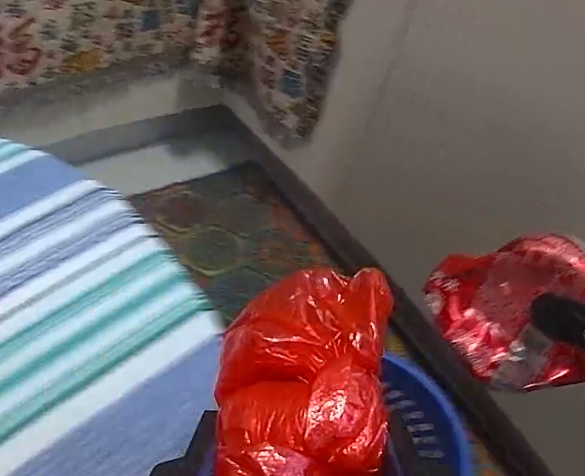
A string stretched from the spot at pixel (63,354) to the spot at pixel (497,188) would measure 0.53m.
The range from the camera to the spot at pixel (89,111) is 0.89m.
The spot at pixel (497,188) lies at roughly 0.54m from the camera.
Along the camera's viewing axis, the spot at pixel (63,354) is 0.19m out.
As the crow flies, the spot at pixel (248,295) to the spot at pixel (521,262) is 0.66m.
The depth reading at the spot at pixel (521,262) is 0.19m.
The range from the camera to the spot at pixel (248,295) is 0.82m.
